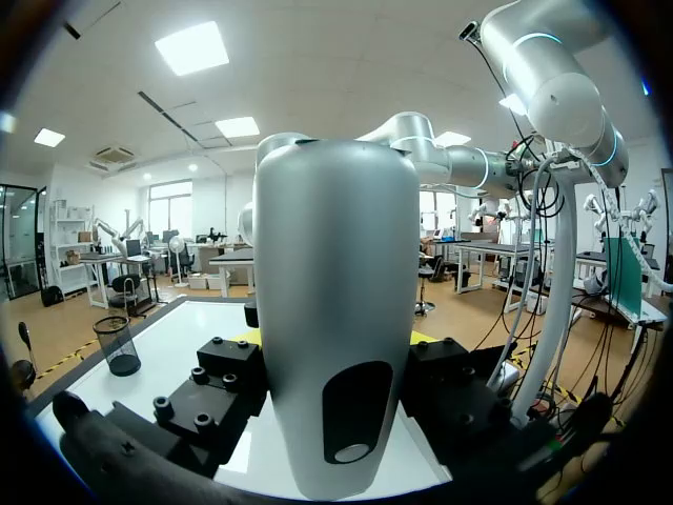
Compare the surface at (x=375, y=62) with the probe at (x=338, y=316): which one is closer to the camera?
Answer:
The probe at (x=338, y=316).
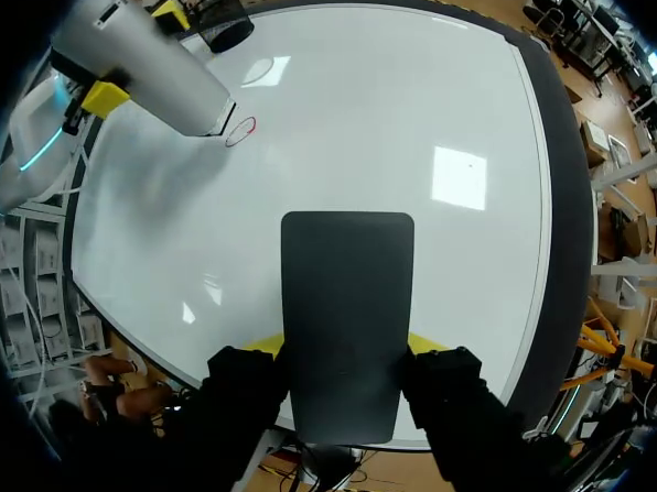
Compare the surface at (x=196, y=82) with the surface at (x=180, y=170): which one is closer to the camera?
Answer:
The surface at (x=196, y=82).
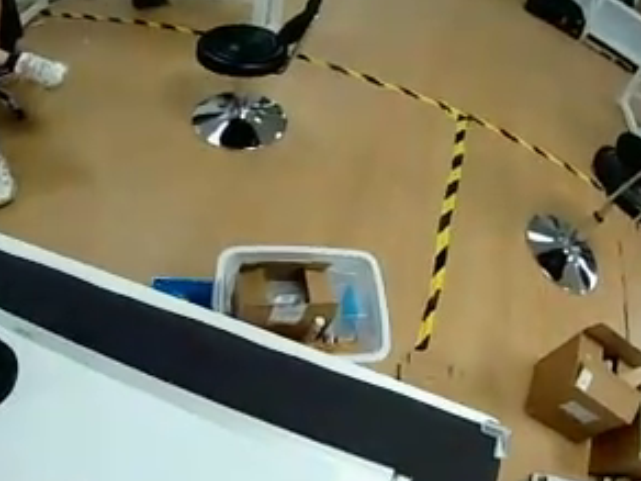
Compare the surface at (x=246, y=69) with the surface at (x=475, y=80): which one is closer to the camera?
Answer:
The surface at (x=246, y=69).
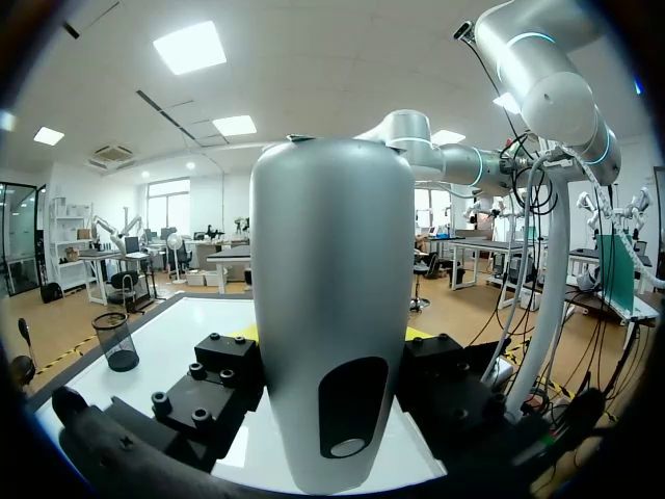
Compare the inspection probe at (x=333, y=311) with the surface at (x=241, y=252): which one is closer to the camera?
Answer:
The inspection probe at (x=333, y=311).
